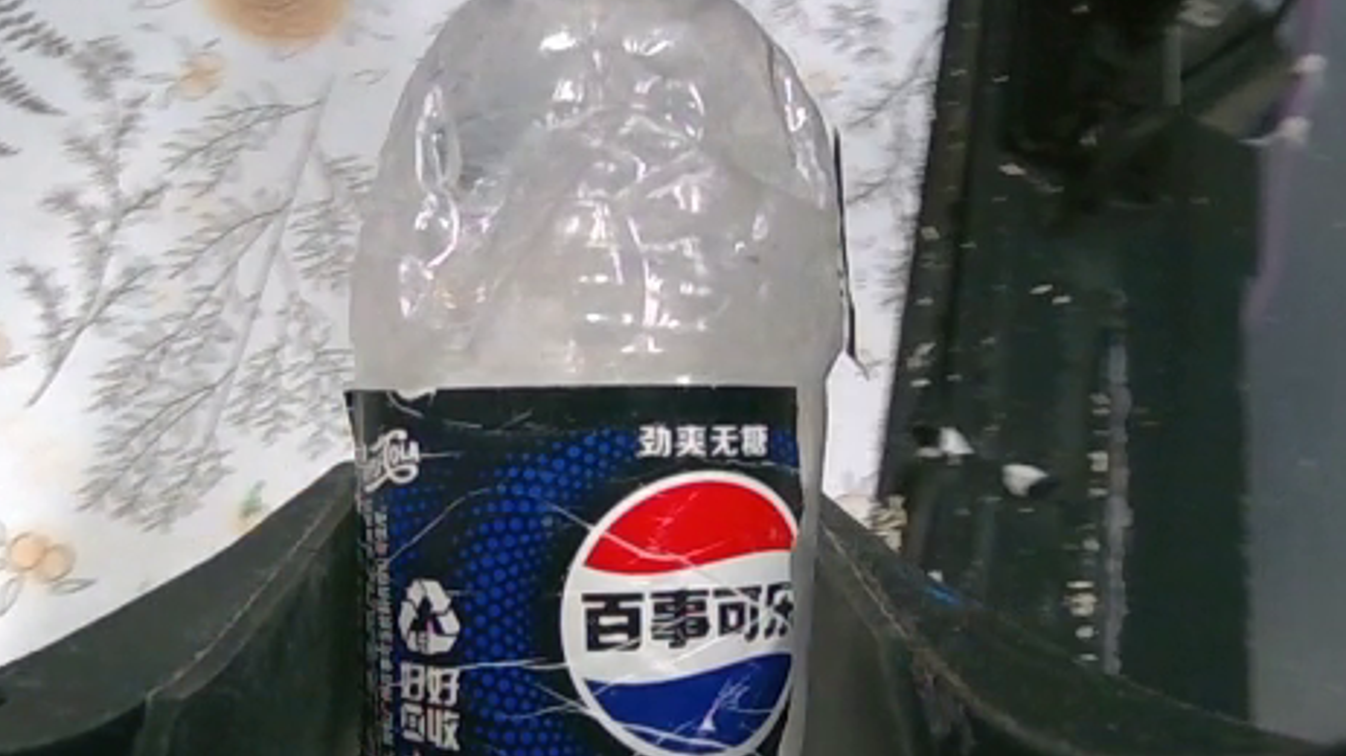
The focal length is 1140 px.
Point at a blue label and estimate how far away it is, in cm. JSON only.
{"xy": [582, 603], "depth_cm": 9.9}
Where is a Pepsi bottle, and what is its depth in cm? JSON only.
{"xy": [600, 274], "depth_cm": 10.2}
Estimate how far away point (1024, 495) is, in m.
0.383
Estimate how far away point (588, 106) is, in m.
0.107
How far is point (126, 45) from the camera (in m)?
0.355
